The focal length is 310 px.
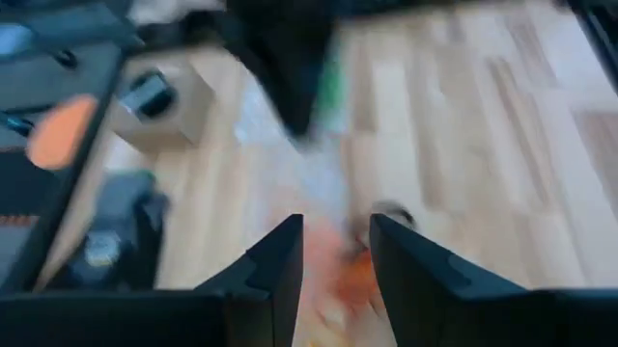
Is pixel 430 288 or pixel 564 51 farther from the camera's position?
pixel 564 51

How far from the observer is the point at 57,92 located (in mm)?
1989

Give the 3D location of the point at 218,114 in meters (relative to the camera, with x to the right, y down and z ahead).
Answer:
(-0.142, -0.095, 0.478)

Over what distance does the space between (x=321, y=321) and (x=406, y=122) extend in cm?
25.7

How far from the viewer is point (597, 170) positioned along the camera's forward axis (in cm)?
32.3

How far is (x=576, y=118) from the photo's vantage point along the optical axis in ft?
1.159

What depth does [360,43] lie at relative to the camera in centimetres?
48.1

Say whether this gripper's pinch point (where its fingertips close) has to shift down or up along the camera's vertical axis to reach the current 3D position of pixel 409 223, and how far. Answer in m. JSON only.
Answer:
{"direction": "down", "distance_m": 0.032}

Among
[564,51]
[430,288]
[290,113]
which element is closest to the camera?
[430,288]

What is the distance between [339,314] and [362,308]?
0.024 metres

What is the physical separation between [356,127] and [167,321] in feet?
1.295

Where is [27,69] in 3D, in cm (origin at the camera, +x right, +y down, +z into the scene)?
(-200.3, -75.2, 218.8)

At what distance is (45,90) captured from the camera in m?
2.027

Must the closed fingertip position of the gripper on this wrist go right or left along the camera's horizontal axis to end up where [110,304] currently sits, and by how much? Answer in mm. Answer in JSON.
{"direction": "left", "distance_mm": 32}

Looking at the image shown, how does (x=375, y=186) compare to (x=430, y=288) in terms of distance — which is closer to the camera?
(x=430, y=288)

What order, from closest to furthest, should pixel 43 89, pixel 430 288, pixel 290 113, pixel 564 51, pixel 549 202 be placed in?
1. pixel 430 288
2. pixel 290 113
3. pixel 549 202
4. pixel 564 51
5. pixel 43 89

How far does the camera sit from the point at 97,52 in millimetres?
2094

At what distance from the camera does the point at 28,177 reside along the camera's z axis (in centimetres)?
167.9

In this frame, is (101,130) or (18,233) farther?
(18,233)

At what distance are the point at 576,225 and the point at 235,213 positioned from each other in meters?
0.368

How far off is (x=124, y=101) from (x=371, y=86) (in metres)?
0.334

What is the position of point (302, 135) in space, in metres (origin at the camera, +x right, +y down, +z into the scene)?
(-0.005, -0.024, 0.187)

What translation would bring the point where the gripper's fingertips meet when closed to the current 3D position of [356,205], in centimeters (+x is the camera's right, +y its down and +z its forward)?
(4.3, 1.5, 25.4)

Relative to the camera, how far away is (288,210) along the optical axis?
14.95 inches

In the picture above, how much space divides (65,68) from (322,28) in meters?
2.632

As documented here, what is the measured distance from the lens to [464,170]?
1.164 feet

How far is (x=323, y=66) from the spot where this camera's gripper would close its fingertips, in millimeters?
107
